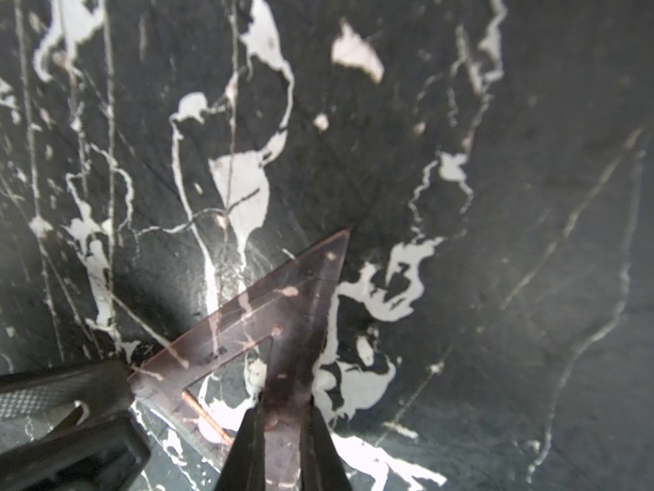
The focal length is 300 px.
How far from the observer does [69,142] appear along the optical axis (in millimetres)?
61

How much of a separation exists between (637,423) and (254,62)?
0.375ft

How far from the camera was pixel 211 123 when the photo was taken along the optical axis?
5.9 centimetres

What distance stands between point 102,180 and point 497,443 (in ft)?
0.382

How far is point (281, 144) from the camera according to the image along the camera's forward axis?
0.197ft

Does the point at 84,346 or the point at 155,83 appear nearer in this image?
the point at 155,83

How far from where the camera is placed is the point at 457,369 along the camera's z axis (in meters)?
0.075

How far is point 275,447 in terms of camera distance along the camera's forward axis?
0.084 meters

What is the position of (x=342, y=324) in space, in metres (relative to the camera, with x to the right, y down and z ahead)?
(0.003, 0.017, 0.070)

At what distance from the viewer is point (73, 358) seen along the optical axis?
0.083 metres

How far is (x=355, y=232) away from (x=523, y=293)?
37 mm

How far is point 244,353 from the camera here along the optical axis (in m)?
0.075

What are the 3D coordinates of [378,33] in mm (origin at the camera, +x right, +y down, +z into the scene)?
(8, -33, 53)

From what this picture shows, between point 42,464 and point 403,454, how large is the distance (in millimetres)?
90

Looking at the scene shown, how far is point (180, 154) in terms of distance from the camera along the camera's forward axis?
61 millimetres

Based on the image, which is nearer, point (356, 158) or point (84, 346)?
point (356, 158)

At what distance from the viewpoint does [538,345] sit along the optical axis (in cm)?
7.4

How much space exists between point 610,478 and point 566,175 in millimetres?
79

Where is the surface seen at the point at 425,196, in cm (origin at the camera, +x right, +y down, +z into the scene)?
(1.9, -0.9, 6.3)

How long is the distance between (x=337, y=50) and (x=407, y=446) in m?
0.089
